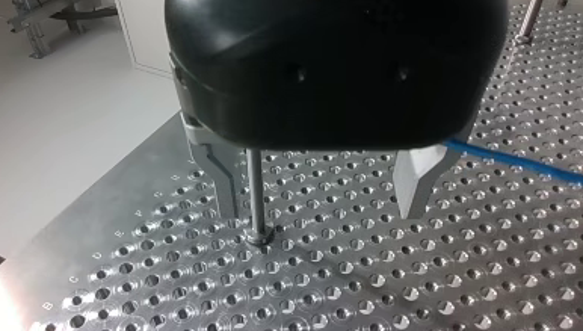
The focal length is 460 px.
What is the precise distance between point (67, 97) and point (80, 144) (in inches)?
11.44

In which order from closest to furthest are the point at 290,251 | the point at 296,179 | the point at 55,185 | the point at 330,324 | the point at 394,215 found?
1. the point at 330,324
2. the point at 290,251
3. the point at 394,215
4. the point at 296,179
5. the point at 55,185

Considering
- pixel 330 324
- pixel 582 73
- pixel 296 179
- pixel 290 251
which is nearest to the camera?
pixel 330 324

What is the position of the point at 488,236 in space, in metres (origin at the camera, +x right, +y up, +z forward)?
(0.128, -0.046, 0.301)

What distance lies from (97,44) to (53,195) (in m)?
0.879

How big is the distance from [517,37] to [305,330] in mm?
412

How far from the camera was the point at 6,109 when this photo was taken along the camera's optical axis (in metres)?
1.600

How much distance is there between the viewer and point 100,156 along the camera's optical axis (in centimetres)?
141.7

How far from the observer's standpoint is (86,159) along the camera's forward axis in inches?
55.37

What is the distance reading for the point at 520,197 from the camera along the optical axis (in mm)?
329

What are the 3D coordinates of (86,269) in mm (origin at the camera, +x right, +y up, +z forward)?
(-126, -64, 279)

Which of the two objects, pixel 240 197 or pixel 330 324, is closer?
pixel 330 324

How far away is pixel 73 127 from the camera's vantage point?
4.985 feet

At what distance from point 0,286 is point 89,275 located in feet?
0.170

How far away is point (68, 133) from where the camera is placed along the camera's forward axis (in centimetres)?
149.7

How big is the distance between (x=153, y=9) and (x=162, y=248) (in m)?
1.429

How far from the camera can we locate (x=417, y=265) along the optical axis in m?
0.284

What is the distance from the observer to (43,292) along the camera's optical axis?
26.7 centimetres

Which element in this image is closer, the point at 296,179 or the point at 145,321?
the point at 145,321

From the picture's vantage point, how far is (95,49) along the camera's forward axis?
1.905 metres

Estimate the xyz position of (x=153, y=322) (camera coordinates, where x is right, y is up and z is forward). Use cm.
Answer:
(-7.7, -8.8, 25.3)

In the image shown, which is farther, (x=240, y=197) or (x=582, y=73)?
(x=582, y=73)

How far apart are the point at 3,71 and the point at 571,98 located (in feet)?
6.408
